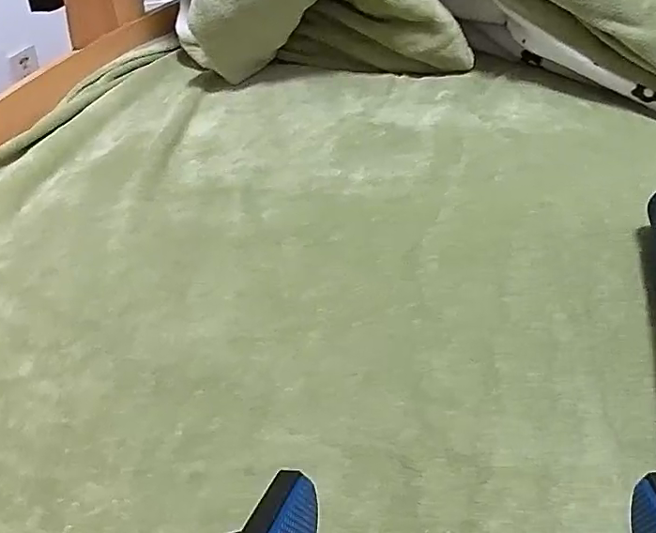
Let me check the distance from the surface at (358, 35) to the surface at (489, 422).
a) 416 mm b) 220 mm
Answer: a
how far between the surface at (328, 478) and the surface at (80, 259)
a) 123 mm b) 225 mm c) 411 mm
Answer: b
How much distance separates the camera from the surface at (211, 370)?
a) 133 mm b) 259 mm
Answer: b
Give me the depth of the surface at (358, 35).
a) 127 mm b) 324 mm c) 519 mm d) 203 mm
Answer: c
